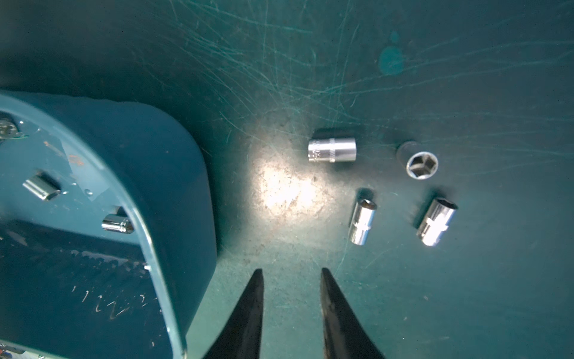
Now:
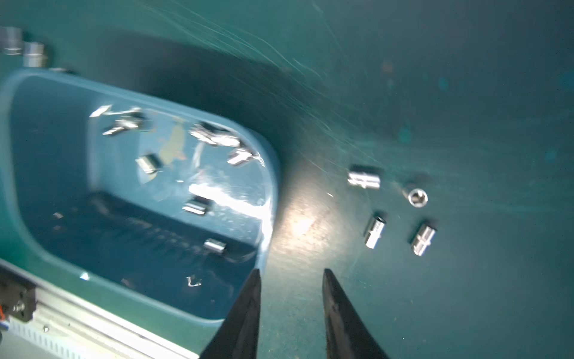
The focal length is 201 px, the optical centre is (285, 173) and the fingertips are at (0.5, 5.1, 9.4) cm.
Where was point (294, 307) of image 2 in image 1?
[279, 317]
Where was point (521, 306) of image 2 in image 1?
out of view
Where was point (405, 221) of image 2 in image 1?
[407, 198]
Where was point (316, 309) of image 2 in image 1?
[304, 316]
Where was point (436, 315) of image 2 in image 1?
[461, 311]
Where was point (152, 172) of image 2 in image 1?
[50, 197]
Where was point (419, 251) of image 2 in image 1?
[431, 239]
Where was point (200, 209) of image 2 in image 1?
[122, 225]
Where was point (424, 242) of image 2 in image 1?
[437, 227]
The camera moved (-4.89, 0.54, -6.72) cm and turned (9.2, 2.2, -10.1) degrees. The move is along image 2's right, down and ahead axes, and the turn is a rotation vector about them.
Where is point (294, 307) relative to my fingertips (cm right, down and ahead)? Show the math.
Match in image 1: (279, 317)
Lens distortion: small
Corrected for the turn = (279, 317) rotated by (-9.2, -2.2, 10.1) degrees = (238, 369)
Shift in y = 369 - 307 = 62 px
Pixels from centre = 369 - 173 = 196 px
Depth = (focal length · move down - pixels from centre · move ahead) / shift = (201 · 0.54 - 196 · (-6.72)) / 62 = (108.54 - (-1317.12)) / 62 = 1425.66 / 62 = 23.0 cm
Right of the camera ≈ 1.1 cm
Down from the camera ≈ 14.3 cm
Offset = (right, down, depth) - fingertips = (1.1, 14.3, 23.0) - (0.5, 5.1, 9.4) = (0.6, 9.2, 13.6) cm
Is that point where the fingertips would close? no
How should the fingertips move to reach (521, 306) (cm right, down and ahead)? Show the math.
Match in image 1: out of view, so can't triangulate
Depth by eye ≈ 18.7 cm
Right of the camera ≈ 22.0 cm
Down from the camera ≈ 11.6 cm
Offset = (right, down, depth) - fingertips = (22.0, 11.6, 18.7) - (0.5, 5.1, 9.4) = (21.5, 6.5, 9.3) cm
Is that point where the fingertips would close? no
